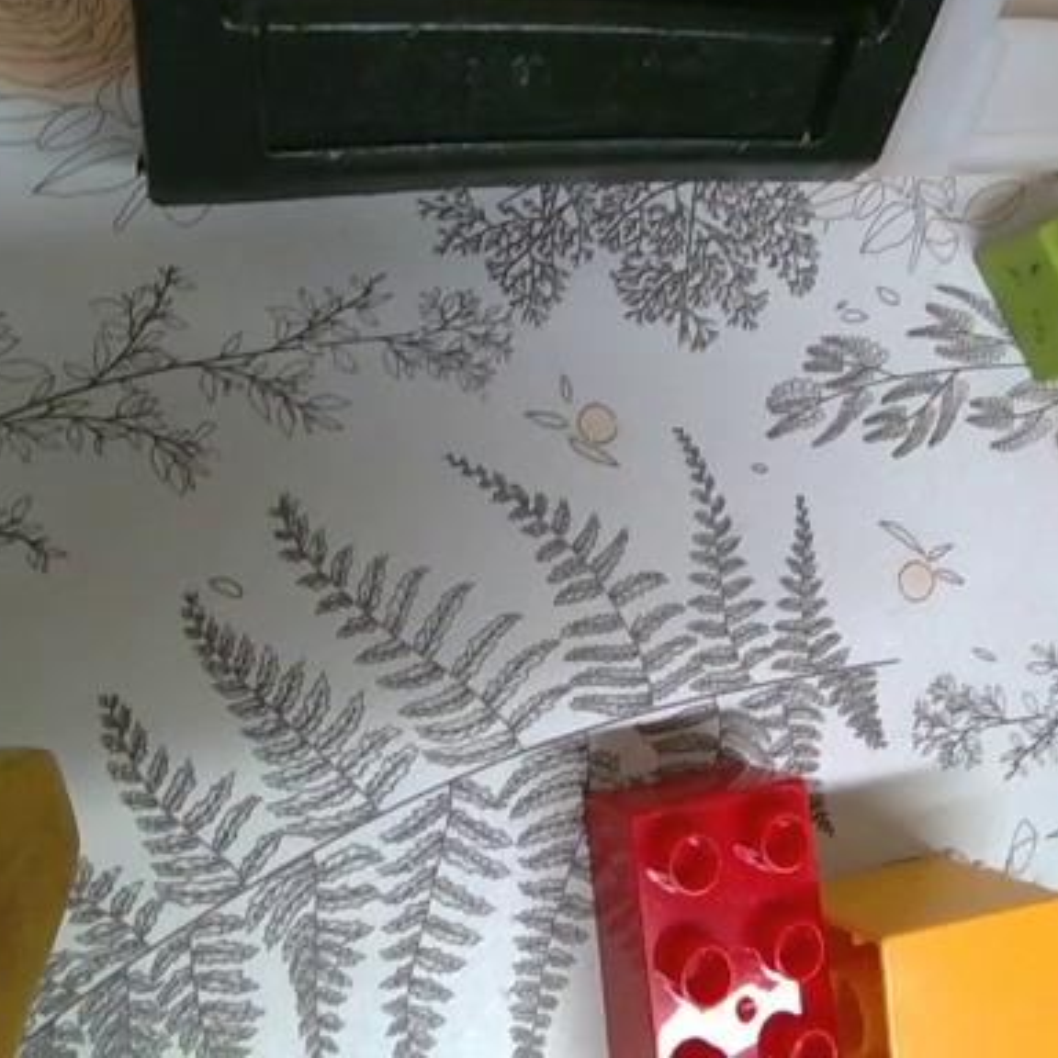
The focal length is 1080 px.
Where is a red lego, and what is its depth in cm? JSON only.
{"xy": [703, 863], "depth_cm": 16.3}
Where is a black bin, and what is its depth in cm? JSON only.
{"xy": [734, 17], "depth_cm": 16.4}
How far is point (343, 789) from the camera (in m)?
0.17
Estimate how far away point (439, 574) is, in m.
0.18
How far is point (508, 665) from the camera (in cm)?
17.8
